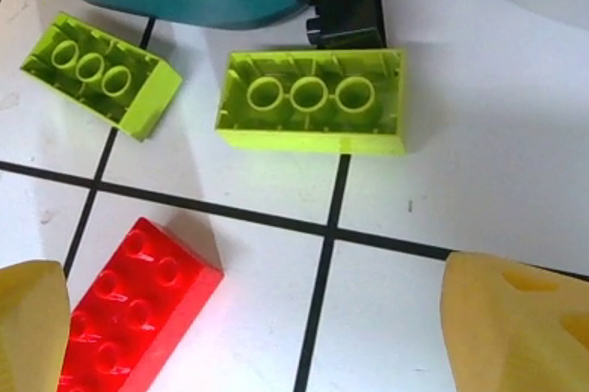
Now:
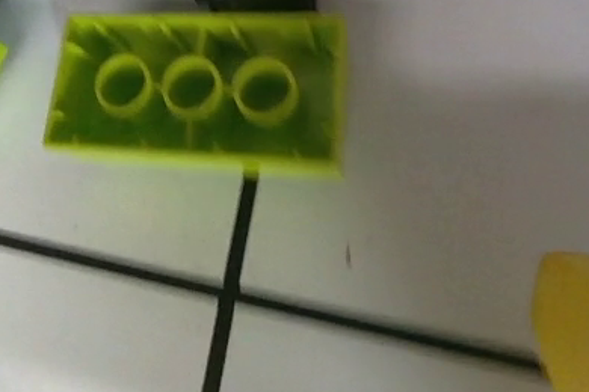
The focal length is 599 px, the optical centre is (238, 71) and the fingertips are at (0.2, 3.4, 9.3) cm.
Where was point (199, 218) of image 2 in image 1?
[311, 185]
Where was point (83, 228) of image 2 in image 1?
[233, 192]
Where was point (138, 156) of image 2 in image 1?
[275, 136]
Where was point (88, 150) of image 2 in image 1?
[244, 133]
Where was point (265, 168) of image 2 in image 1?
[354, 144]
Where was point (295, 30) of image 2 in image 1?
[373, 60]
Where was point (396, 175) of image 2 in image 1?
[441, 154]
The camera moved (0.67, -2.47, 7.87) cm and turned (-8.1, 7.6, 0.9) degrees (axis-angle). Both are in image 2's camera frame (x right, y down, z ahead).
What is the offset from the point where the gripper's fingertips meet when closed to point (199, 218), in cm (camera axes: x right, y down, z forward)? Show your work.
Same point in image 1: (311, 185)
Lens distortion: small
With the camera's turn undone = (311, 185) rotated by (8.1, -7.6, -0.9) degrees = (232, 98)
Shift in y = 98 - 218 = -120 px
Pixels from centre = 98 - 71 = 27 px
Depth = (focal length × move down - pixels from centre × move ahead) / shift = (599 × (-2.47) - 27 × 7.87) / (-120) = (-1479.53 - 212.49) / (-120) = -1692.02 / (-120) = 14.1 cm
Right of the camera = (x - centre x) × depth / focal length = (199 - 238) × 14.1 / 599 = -0.9 cm
Down from the camera = (y - centre y) × depth / focal length = (218 - 71) × 14.1 / 599 = 3.5 cm
From the fingertips = (right, down, depth) - fingertips = (-0.9, 3.5, 14.1) - (0.2, 3.4, 9.3) = (-1.1, 0.1, 4.8) cm
Between the fingers? no
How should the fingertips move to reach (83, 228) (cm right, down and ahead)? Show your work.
Same point in image 1: (233, 192)
Lens distortion: small
With the camera's turn undone = (233, 192) rotated by (8.1, -7.6, -0.9) degrees = (155, 107)
Shift in y = 107 - 228 = -121 px
Pixels from centre = 107 - 71 = 36 px
Depth = (focal length × move down - pixels from centre × move ahead) / shift = (599 × (-2.47) - 36 × 7.87) / (-121) = (-1479.53 - 283.32) / (-121) = -1762.85 / (-121) = 14.6 cm
Right of the camera = (x - centre x) × depth / focal length = (83 - 238) × 14.6 / 599 = -3.8 cm
Down from the camera = (y - centre y) × depth / focal length = (228 - 71) × 14.6 / 599 = 3.8 cm
From the fingertips = (right, down, depth) - fingertips = (-3.8, 3.8, 14.6) - (0.2, 3.4, 9.3) = (-4.0, 0.4, 5.3) cm
Between the fingers? no
